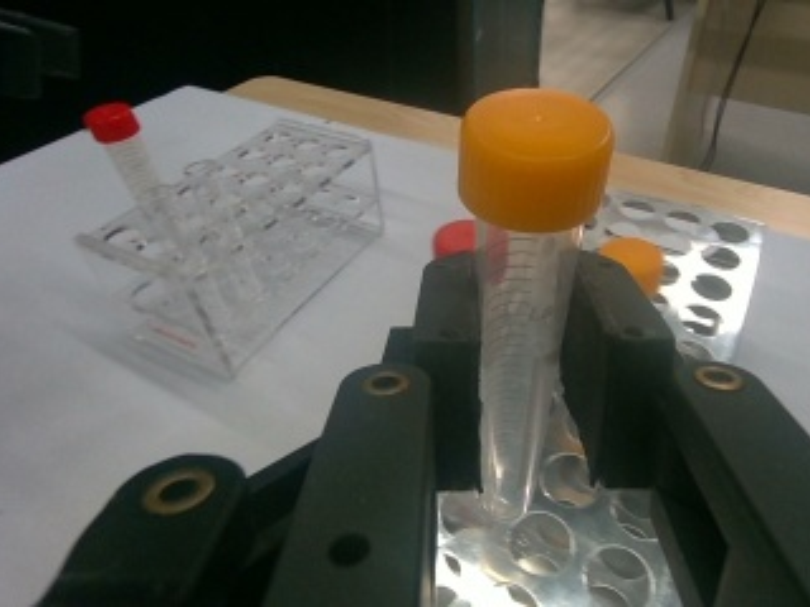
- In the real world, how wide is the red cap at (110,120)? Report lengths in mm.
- 20 millimetres
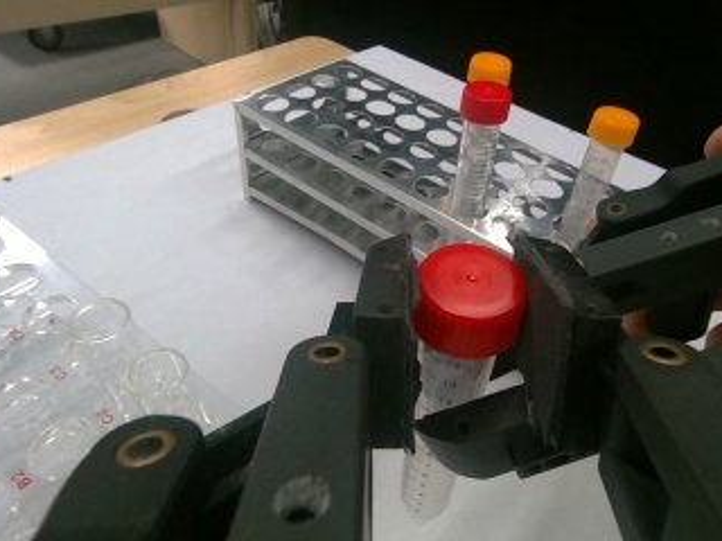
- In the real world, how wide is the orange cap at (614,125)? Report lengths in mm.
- 22 millimetres
